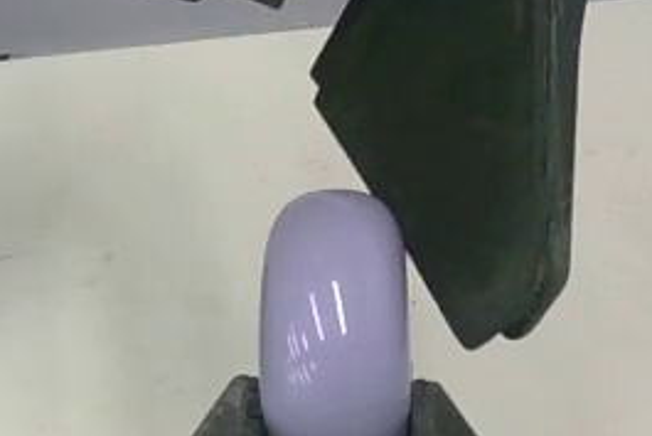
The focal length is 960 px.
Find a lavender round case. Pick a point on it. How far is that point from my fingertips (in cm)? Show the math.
Where the fingertips would meet: pixel (341, 401), depth ≈ 14.9 cm
Lavender round case: pixel (333, 294), depth ≈ 12.6 cm
Forward = object depth - fingertip depth = 12.6 - 14.9 = -2.3 cm
Right of the fingertips ≈ -0.1 cm
Down from the fingertips ≈ -1.7 cm
Distance = √(forward² + right² + down²) = √((-2.3)² + (-0.1)² + (-1.7)²) = 2.9 cm
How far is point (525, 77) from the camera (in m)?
0.132
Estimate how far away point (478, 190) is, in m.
0.136
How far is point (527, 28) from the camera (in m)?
0.133
